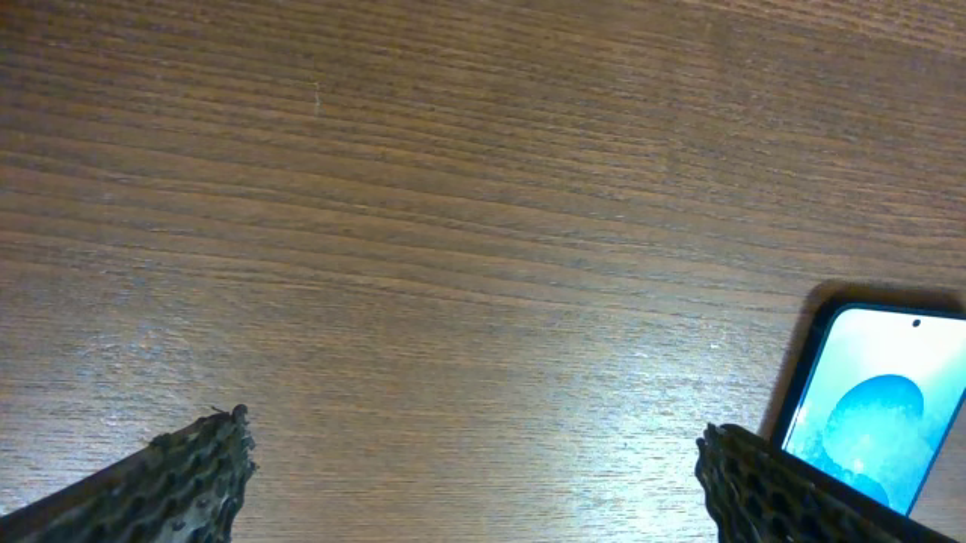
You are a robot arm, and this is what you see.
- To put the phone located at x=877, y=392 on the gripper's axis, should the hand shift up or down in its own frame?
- down
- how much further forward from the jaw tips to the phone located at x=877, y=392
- 8.9 centimeters
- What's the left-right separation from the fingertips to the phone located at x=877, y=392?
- 16.4 centimeters right
